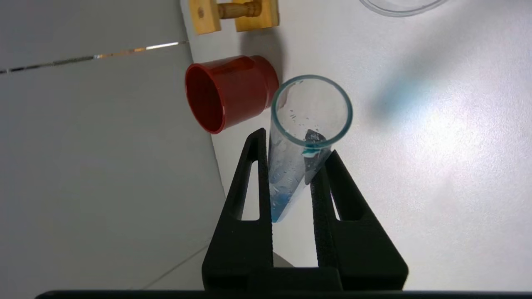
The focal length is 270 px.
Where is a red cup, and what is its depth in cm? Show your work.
Pixel: (231, 84)
Edges: (227, 58), (238, 123)
Apparent size = sqrt((238 - 227)^2 + (123 - 58)^2) = 66 px
True size: about 7.4 cm
Depth = focal length * true size / apparent size = 270 * 7.4 / 66 = 30.3 cm
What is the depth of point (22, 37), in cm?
32.6
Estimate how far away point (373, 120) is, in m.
0.261
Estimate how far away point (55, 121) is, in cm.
36.6
